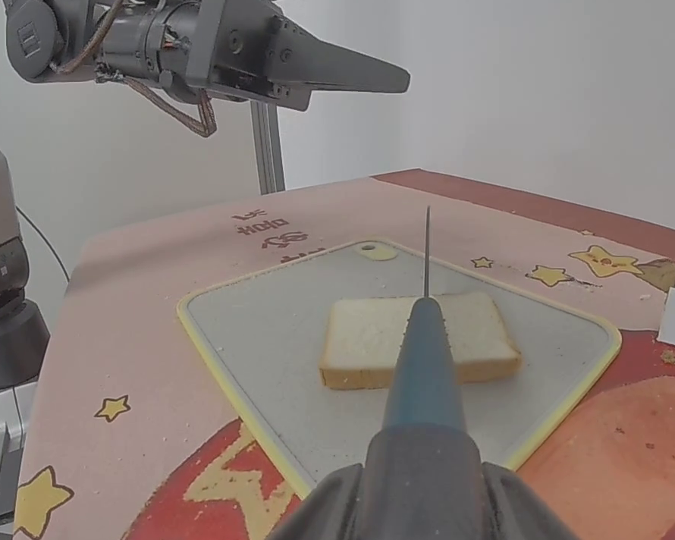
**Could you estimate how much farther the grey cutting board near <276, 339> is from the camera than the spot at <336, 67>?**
About 5.6 centimeters

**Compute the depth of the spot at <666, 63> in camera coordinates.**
About 31.1 centimeters

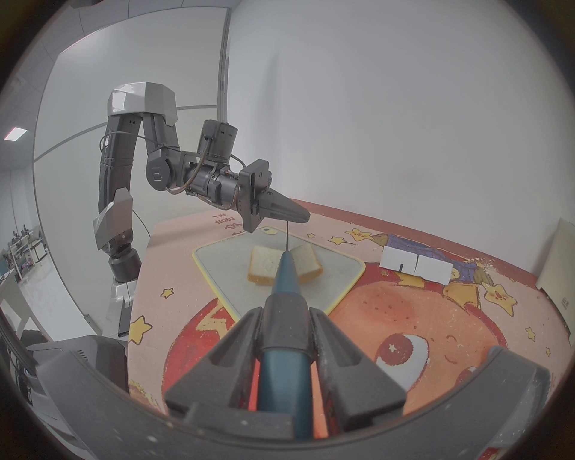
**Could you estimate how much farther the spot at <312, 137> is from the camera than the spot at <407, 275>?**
About 37.4 centimeters

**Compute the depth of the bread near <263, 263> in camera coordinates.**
About 21.4 centimeters

